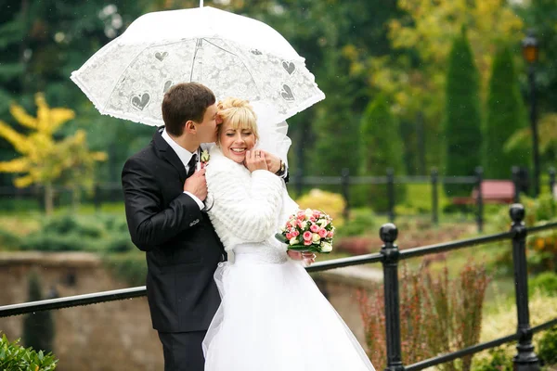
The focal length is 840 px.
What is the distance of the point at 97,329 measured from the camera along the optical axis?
18078mm

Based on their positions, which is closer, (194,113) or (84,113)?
(194,113)

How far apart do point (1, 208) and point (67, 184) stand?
19.5ft

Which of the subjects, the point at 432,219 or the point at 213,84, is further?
the point at 432,219

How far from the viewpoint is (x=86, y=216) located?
22312 mm

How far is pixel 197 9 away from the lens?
3.42 metres

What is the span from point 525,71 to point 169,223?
25.8m

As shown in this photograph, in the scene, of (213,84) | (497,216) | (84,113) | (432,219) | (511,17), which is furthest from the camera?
(84,113)

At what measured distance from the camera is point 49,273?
62.1 feet

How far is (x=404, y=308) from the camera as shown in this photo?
19.1ft

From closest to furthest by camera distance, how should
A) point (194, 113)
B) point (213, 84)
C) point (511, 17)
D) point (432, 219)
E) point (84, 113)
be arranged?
point (194, 113), point (213, 84), point (432, 219), point (511, 17), point (84, 113)

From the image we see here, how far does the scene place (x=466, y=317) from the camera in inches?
234

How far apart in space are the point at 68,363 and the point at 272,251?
1597 cm

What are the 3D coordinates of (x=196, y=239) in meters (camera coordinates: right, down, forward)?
(-0.31, 0.21, 3.18)

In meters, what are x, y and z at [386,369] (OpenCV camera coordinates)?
(0.58, 0.98, 4.47)

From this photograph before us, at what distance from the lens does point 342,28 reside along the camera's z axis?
3353 centimetres

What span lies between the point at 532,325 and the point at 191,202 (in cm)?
443

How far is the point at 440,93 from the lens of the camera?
1109 inches

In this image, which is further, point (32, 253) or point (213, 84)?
point (32, 253)

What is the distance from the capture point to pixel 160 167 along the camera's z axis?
3.12 m

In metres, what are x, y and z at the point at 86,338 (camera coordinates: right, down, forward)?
(-4.17, 3.32, 18.22)

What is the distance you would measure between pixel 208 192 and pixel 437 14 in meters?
24.7

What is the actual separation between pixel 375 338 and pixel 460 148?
1685cm
